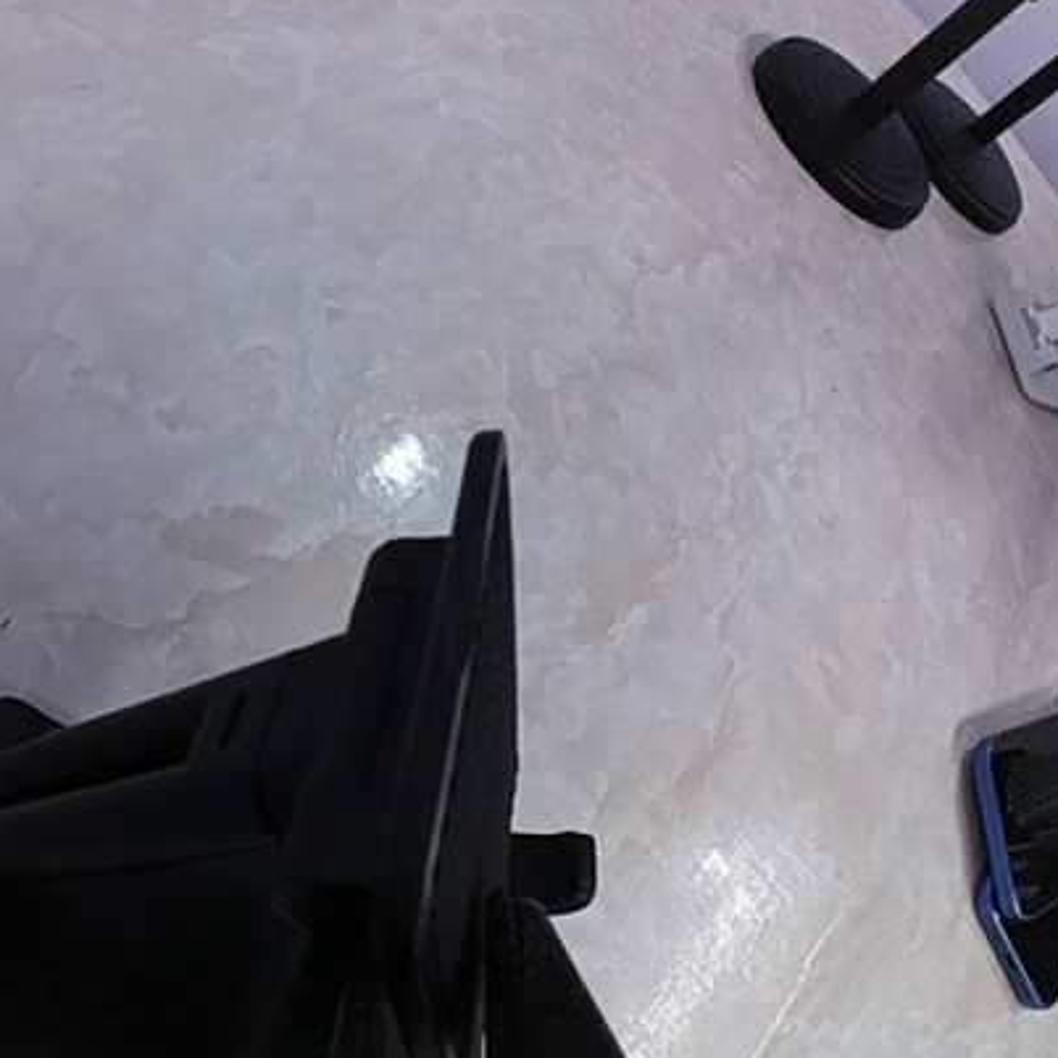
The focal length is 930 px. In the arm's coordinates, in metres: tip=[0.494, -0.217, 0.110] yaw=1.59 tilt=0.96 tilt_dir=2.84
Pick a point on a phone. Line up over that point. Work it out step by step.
Phone: at (1040, 948)
Where the gripper would land: (432, 938)
Gap right in the image: about 0.287 m
Gap up in the image: about -0.046 m
Image right, in the arm's axes = (cos(yaw), sin(yaw)) = (cos(1.59), sin(1.59)) = (-0.019, 1.000)
Image up, in the arm's axes = (-sin(yaw), cos(yaw)) = (-1.000, -0.019)
Move = gap right * image right + gap up * image up = 0.287 * (-0.019, 1.000) + (-0.046) * (-1.000, -0.019) = (0.041, 0.288) m
Goal = tip + move = (0.494, -0.217) + (0.041, 0.288) = (0.535, 0.071) m
Length of the move = sqrt(0.041^2 + 0.288^2) = 0.291 m
Lined up before moving (within 0.02 m)? 0.291 >= 0.02, so no
